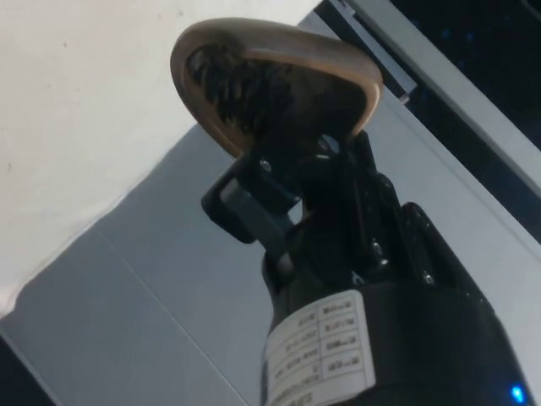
Give me the depth of the spot at pixel (99,308). A rough figure will do. The camera is 1.4 metres from the spot at pixel (99,308).
Tell me the distance from the camera to the spot at pixel (224,329). A rough figure will do. Roughly 1.4 metres.
the depth at the spot at pixel (446,200)? A rough figure will do. It's roughly 1.3 metres from the lens.
